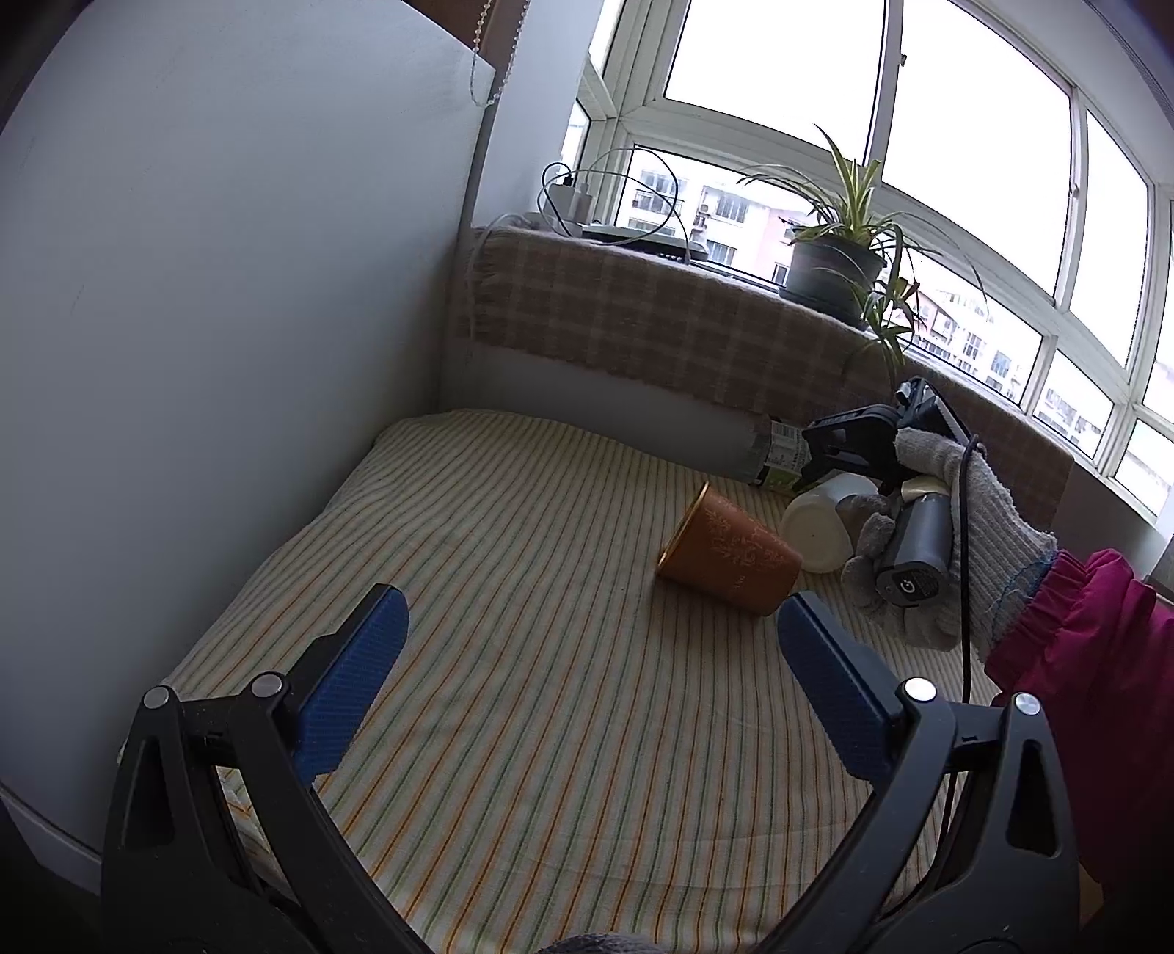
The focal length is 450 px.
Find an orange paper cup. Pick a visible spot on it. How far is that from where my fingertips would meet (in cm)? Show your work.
Where the fingertips would meet: pixel (585, 586), depth ≈ 13.1 cm
Orange paper cup: pixel (727, 551), depth ≈ 26.9 cm
Ahead = object depth − fingertip depth = 26.9 − 13.1 = 13.8 cm
Right of the fingertips ≈ 8.8 cm
Down from the fingertips ≈ 1.7 cm
Straight-line distance = √(ahead² + right² + down²) = √(13.8² + 8.8² + 1.7²) = 16.5 cm
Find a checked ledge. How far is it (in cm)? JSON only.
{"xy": [661, 323], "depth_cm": 46.7}
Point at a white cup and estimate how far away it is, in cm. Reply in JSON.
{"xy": [815, 525], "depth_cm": 33.0}
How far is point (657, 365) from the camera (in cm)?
48.7
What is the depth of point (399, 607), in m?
0.102
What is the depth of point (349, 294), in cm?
31.3
